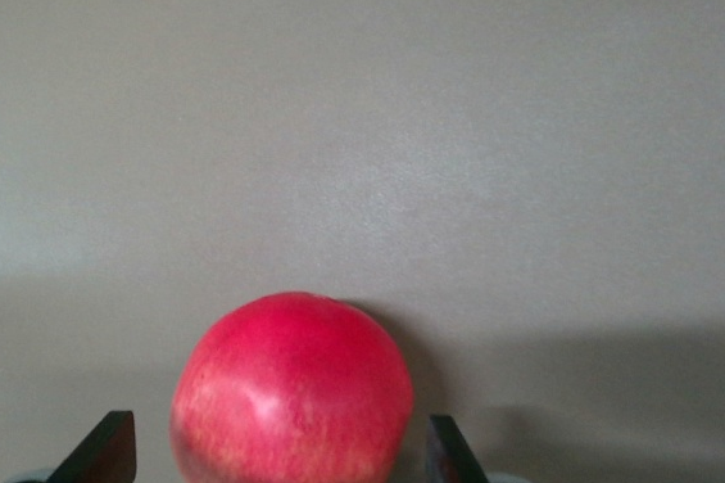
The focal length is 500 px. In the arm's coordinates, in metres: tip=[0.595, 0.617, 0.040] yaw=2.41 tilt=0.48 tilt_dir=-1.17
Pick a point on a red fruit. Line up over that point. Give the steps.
Red fruit: at (293, 402)
Where the gripper would land: (285, 425)
Error right in the image ≈ 0.016 m
Error up in the image ≈ 0.014 m
Image right, in the arm's axes = (cos(yaw), sin(yaw)) = (cos(2.41), sin(2.41)) = (-0.744, 0.668)
Image up, in the arm's axes = (-sin(yaw), cos(yaw)) = (-0.668, -0.744)
Move = error right × image right + error up × image up = 0.016 × (-0.744, 0.668) + 0.014 × (-0.668, -0.744) = (-0.021, 0.000) m
New position = tip + move = (0.595, 0.617) + (-0.021, 0.000) = (0.574, 0.617) m
Length of the move = √((-0.021)² + 0.000²) = 0.021 m
Lined up already (within 0.02 m)? 0.021 ≥ 0.02, so no
